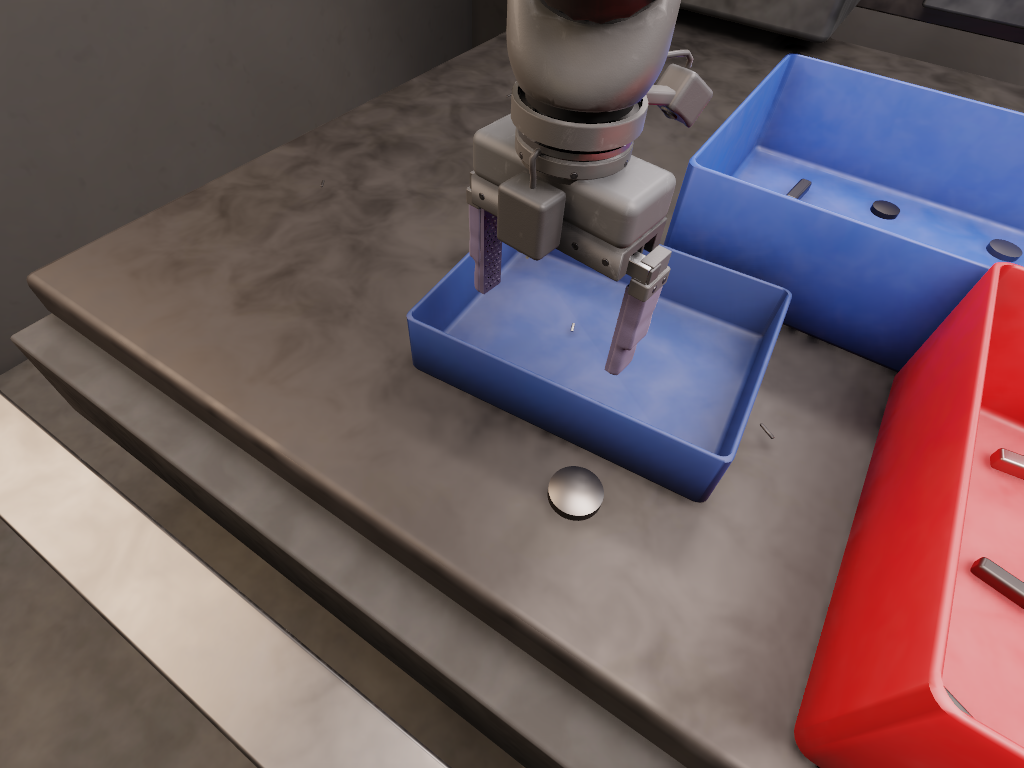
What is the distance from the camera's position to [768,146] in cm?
73.8

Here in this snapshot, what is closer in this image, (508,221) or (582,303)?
(508,221)

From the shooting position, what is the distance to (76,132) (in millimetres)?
1294

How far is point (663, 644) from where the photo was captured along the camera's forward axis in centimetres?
34.9

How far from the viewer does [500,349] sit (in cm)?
49.5

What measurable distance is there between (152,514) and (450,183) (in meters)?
0.991

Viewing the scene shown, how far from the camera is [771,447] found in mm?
447

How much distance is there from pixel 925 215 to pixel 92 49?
1624 mm

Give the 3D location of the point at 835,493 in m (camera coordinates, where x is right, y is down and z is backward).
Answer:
(0.243, 0.082, -0.423)

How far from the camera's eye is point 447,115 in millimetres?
776

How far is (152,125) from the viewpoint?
1.424 meters

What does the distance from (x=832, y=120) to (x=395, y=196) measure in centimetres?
53.0

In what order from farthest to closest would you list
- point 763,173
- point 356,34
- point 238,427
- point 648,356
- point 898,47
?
point 356,34 → point 898,47 → point 763,173 → point 648,356 → point 238,427

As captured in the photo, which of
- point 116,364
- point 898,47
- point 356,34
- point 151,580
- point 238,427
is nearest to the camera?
point 151,580

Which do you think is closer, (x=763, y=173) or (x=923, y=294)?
(x=923, y=294)

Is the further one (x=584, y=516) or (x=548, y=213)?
(x=584, y=516)

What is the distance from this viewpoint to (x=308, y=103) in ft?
5.851

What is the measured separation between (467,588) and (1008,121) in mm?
721

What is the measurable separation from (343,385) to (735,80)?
0.813m

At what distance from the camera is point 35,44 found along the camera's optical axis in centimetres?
116.3

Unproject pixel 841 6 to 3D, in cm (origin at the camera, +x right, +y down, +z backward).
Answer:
(51.5, -59.0, -88.2)

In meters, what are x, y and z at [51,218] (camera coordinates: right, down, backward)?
(-1.086, -0.390, -1.330)

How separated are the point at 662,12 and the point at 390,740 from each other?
0.395 m
